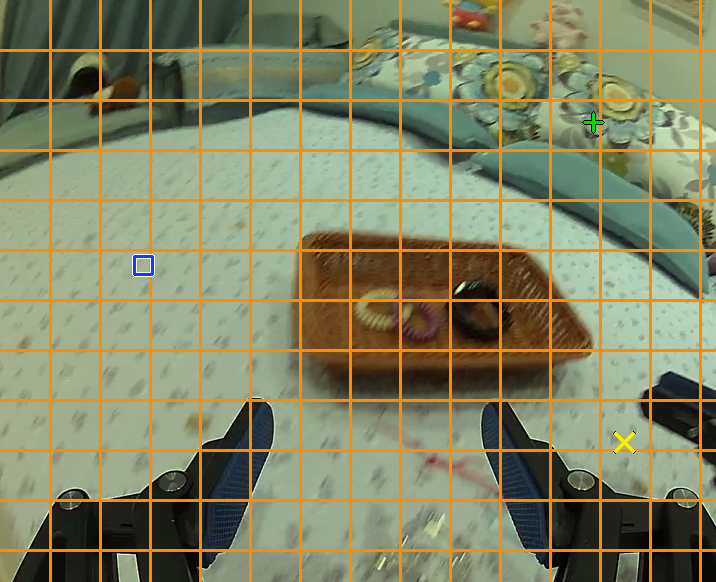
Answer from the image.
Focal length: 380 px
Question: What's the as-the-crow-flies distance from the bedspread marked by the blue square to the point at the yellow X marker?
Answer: approximately 570 mm

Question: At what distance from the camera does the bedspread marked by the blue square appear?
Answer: approximately 407 mm

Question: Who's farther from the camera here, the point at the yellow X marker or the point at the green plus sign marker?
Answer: the point at the green plus sign marker

